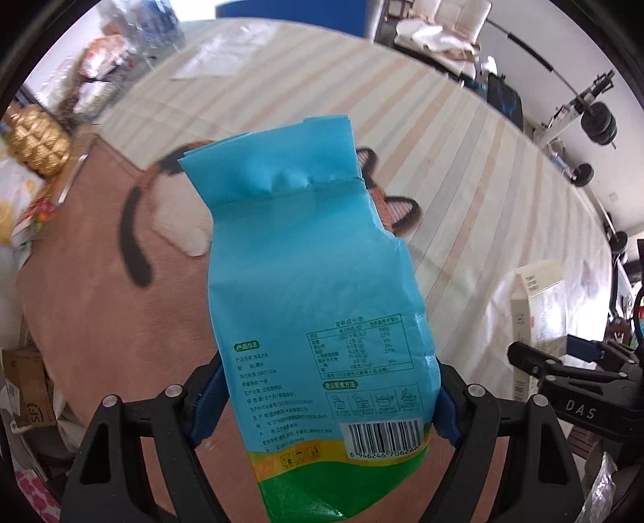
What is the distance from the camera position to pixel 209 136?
0.876 feet

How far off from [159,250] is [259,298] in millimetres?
214

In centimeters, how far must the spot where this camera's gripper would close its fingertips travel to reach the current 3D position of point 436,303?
14.9

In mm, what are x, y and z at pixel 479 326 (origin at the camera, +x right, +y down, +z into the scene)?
(165, 58, 229)

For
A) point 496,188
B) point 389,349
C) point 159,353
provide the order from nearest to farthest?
point 389,349 → point 159,353 → point 496,188

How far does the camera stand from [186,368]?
210 millimetres

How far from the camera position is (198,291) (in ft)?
0.75

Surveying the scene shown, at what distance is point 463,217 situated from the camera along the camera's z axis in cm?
25.7

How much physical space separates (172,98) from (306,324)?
1.486 ft

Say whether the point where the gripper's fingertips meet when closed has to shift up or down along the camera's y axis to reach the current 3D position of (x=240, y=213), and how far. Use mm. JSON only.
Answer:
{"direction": "up", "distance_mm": 64}

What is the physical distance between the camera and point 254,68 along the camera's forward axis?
0.989ft

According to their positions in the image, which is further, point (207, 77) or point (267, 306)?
point (207, 77)

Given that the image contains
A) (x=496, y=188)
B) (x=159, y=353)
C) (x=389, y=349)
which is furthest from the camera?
(x=496, y=188)

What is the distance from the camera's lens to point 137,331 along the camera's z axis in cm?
21.3

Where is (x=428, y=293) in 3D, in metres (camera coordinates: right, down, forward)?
(0.099, 0.020, 0.229)

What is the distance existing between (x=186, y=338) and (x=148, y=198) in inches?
7.25

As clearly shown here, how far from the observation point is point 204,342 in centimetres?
21.7

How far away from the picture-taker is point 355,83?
0.30 m

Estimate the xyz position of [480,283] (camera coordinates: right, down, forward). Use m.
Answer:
(0.170, 0.011, 0.238)

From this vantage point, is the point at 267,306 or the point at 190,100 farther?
the point at 190,100

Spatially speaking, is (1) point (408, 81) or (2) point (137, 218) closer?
(2) point (137, 218)

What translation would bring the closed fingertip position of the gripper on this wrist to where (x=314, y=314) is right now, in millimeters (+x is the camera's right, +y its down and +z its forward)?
(-4, -19, -36)

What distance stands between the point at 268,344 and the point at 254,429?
39mm

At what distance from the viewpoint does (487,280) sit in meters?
0.24

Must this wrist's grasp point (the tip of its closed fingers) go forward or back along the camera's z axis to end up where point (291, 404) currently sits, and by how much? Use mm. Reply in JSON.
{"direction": "back", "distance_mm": 41}

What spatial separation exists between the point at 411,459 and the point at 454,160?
33.2 cm

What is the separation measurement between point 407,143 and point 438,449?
0.37 meters
